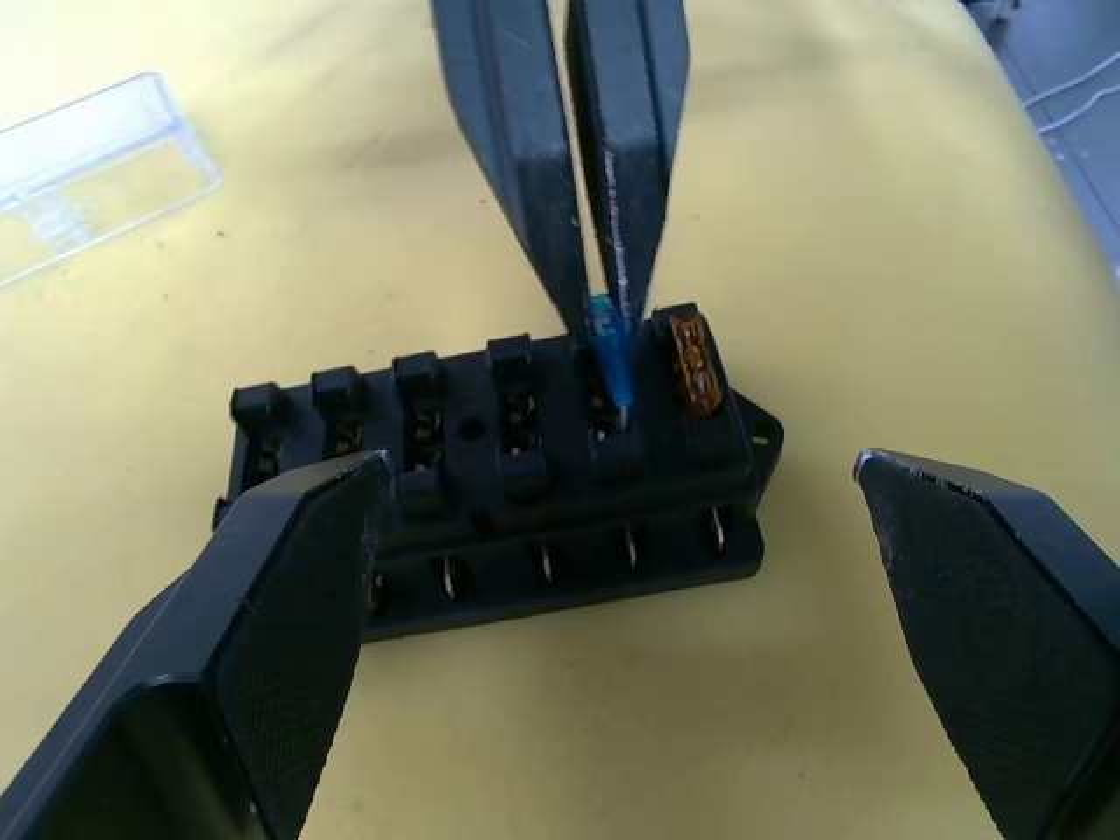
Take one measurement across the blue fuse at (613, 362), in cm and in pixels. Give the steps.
Actual size ≈ 1.8 cm
Opposite edges: (611, 299), (616, 406)
Size in pixels = sqrt((616 - 611)^2 + (406 - 299)^2) = 107 px
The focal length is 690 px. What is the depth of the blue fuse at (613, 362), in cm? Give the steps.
Distance = focal length * actual size / size in pixels = 690 * 1.8 / 107 = 11.6 cm
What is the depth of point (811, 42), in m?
0.22
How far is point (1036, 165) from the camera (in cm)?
17.8
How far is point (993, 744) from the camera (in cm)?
7.0
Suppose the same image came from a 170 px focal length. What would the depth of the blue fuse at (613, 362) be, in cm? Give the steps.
Distance = focal length * actual size / size in pixels = 170 * 1.8 / 107 = 2.9 cm
